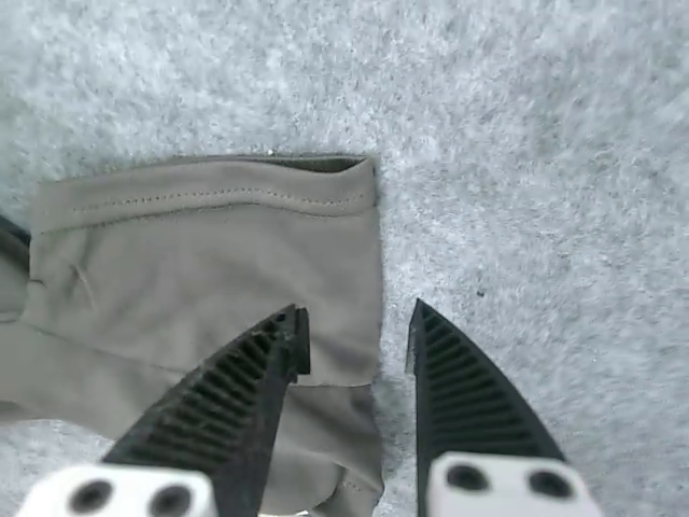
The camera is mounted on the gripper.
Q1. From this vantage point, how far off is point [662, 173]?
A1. I'd estimate 16.2cm.

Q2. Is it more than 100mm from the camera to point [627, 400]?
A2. Yes

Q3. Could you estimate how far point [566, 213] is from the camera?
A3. 17.1cm or so.

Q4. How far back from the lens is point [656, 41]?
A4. It's roughly 14.4cm from the lens.

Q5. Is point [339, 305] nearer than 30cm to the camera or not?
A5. Yes

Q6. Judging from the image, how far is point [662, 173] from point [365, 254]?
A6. Somewhere around 10.3cm.

